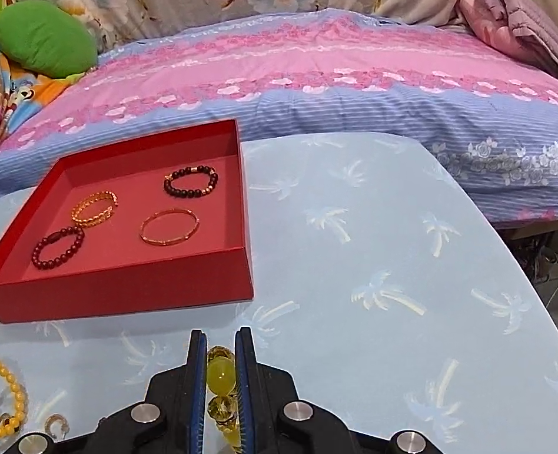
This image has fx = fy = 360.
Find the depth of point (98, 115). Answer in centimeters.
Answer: 55.4
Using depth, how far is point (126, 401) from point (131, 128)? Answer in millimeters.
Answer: 409
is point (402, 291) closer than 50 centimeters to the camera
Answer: yes
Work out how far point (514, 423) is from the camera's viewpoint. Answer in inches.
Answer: 6.5
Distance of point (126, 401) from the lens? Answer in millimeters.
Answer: 199
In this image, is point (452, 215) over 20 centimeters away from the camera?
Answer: yes
